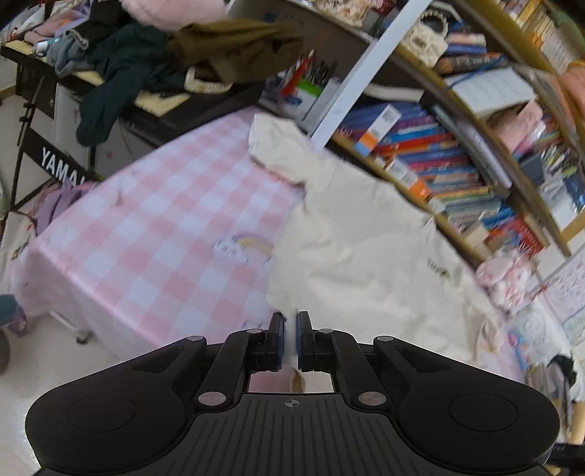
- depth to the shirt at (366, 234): 47.0 centimeters
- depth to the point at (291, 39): 44.2 centimeters
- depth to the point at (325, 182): 51.4 centimeters
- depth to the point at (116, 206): 24.8 centimeters
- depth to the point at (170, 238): 26.4 centimeters
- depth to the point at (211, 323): 23.4 centimeters
